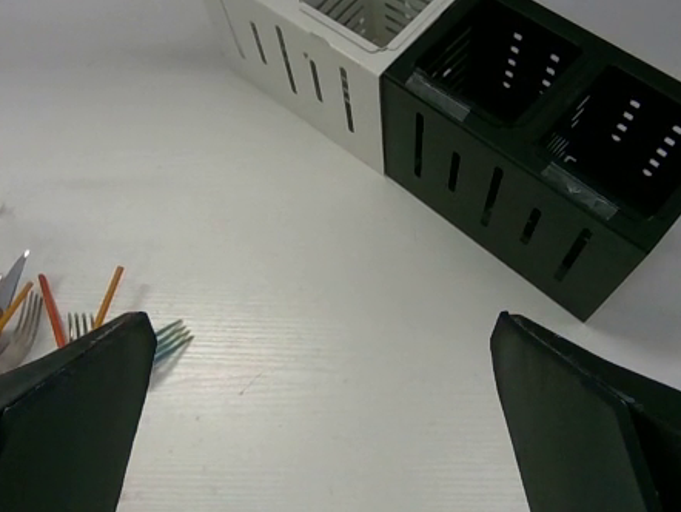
**If you stretched a string from the point at (80, 224) straight to the point at (450, 42), how long would it be? I need it in centimetres. Number only.**
33.2

**Note to self: check how much farther the point at (80, 224) is from the camera than the point at (433, 444). I need it in centimetres. Number only.**
9.1

**What's nearer the camera in this picture, the point at (450, 42) or the point at (108, 464)?**
point at (108, 464)

**What's the distance to the point at (298, 327) from the camera position? I need it in centimetres. Number only.**
45.6

**Estimate depth: the point at (231, 235). I need it in centimetres. Number only.**
49.0

**how far away is the point at (140, 292) from the camera in this shot
I need it in centimetres. Number only.**
47.7

**Please determine how far apart the point at (108, 464) and the point at (140, 292) are. I need it in centimetres. Number only.**
37.5

